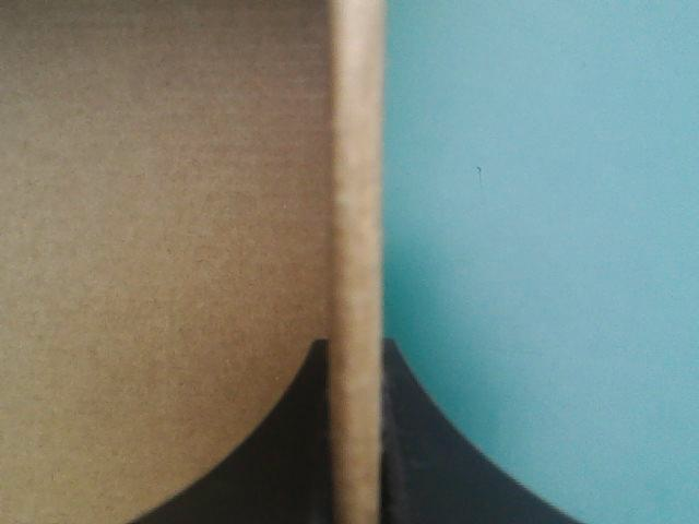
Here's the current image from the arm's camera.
Input: How do the spot at [145, 380] and the spot at [606, 326] compare, which is closer to the camera?
Output: the spot at [145, 380]
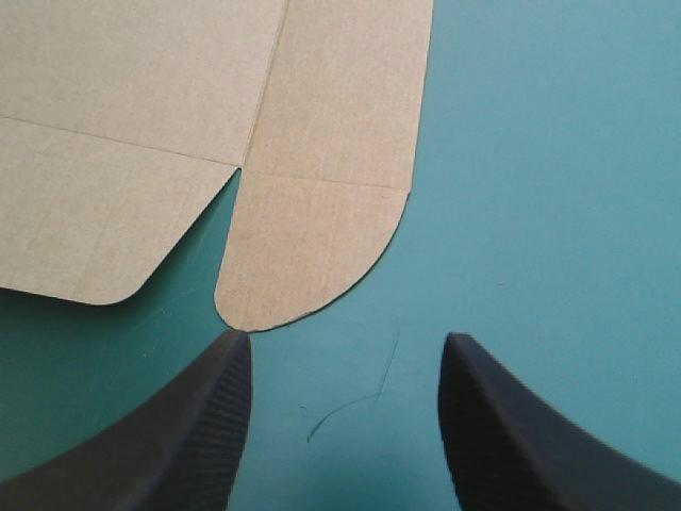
Input: How do the spot at [547, 465] and the spot at [154, 82] compare, which is closer to the camera?
Output: the spot at [547, 465]
